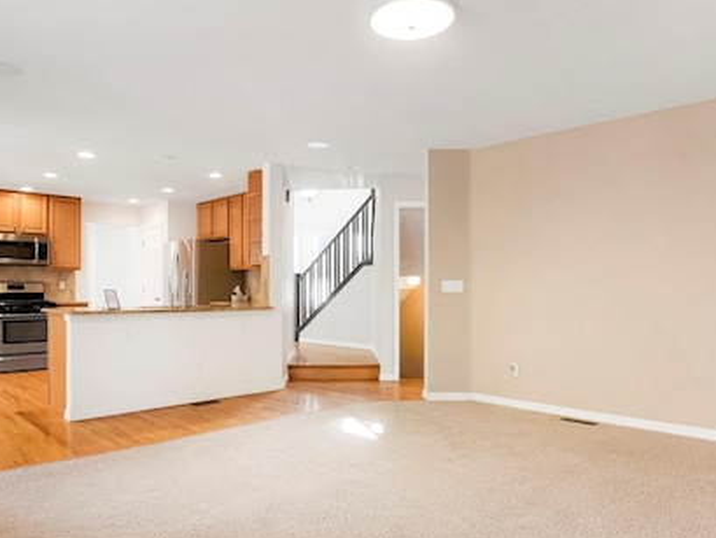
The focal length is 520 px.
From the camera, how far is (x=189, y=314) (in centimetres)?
497

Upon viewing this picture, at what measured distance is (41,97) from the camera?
352 centimetres

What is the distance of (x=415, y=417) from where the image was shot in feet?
14.8

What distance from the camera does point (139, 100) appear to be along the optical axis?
145 inches

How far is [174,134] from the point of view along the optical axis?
4.53 meters

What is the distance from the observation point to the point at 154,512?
8.08ft

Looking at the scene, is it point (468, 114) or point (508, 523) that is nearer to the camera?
point (508, 523)

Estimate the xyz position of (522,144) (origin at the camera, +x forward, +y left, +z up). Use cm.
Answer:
(507, -151, 116)

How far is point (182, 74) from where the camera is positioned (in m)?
3.27

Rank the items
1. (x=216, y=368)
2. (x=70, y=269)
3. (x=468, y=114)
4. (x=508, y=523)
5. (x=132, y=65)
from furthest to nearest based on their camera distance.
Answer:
(x=70, y=269) → (x=216, y=368) → (x=468, y=114) → (x=132, y=65) → (x=508, y=523)

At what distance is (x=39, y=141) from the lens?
457 centimetres

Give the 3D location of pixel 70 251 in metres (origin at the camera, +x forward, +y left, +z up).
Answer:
(7.33, 4.29, 0.26)

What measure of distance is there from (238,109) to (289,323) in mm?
3377

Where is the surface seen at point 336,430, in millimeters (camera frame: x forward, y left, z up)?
(4075, 180, -1286)

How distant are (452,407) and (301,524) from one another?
9.15 feet

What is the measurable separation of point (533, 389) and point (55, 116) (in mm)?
4764

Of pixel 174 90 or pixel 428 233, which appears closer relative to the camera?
pixel 174 90

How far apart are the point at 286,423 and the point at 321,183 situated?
3536 mm

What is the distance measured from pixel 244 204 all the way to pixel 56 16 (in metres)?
4.78

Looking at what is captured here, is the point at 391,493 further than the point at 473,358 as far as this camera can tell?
No

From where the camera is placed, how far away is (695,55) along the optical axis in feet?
10.9

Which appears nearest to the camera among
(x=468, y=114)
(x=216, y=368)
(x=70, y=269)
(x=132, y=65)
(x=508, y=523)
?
(x=508, y=523)

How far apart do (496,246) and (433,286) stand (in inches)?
28.3
